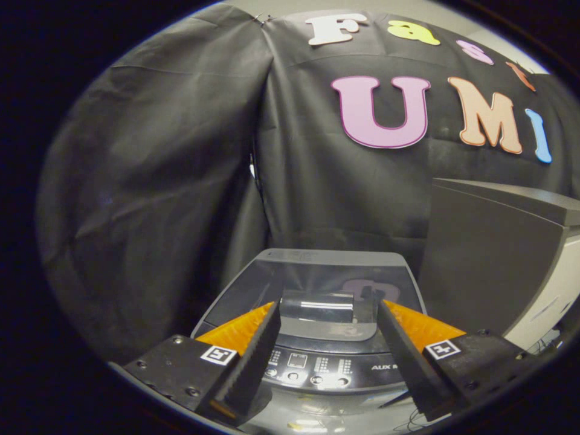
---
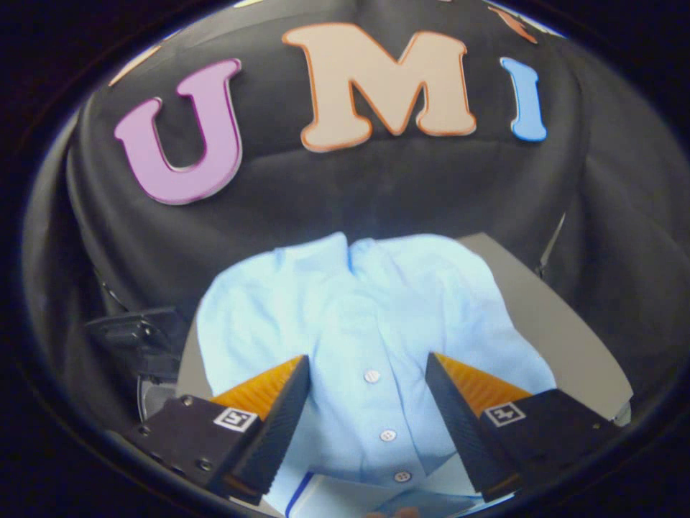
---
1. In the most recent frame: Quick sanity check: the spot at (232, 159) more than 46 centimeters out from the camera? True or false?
false
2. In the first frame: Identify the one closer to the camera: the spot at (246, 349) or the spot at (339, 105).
the spot at (246, 349)
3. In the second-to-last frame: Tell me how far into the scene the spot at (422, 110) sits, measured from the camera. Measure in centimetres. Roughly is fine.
approx. 32 centimeters
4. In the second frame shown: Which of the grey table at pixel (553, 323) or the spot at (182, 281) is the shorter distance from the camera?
the grey table at pixel (553, 323)
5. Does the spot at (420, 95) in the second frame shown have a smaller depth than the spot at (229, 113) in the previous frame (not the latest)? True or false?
true
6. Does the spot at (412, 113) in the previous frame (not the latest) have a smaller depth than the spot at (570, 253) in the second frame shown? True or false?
true
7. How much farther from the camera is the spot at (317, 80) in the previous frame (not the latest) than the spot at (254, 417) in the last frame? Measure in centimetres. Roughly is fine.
31 centimeters
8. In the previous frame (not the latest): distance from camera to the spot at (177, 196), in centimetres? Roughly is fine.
approx. 35 centimeters
